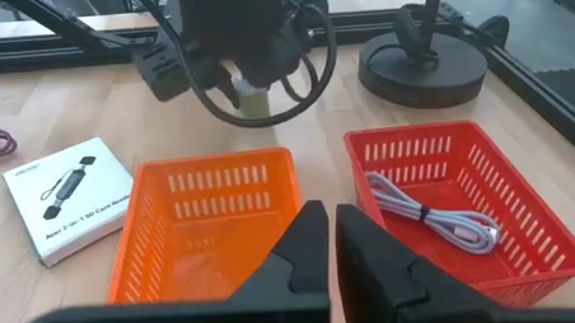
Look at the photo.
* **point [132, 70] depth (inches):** 21.6
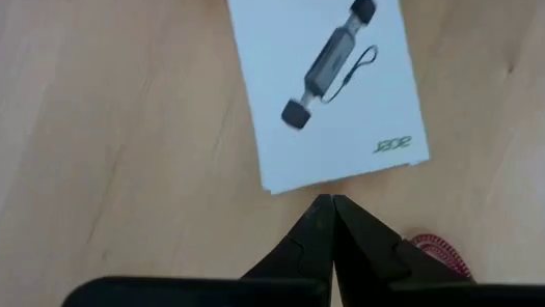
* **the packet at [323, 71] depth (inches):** 6.4
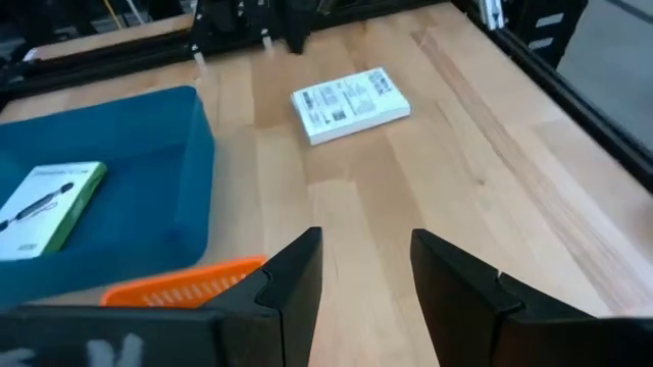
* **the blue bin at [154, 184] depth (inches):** 14.0
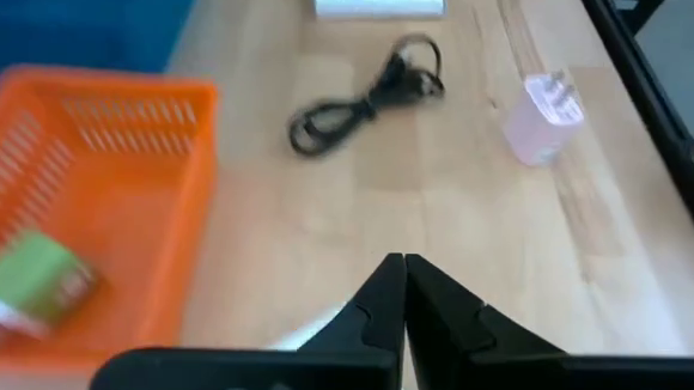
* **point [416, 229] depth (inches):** 9.5
